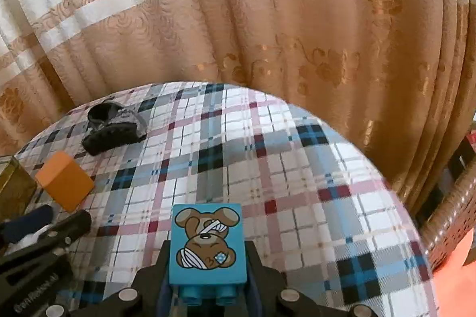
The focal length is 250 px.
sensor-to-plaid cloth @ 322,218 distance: 129 mm
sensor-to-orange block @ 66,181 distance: 193 mm
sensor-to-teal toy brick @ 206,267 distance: 96 mm
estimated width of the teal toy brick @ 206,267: 31 mm
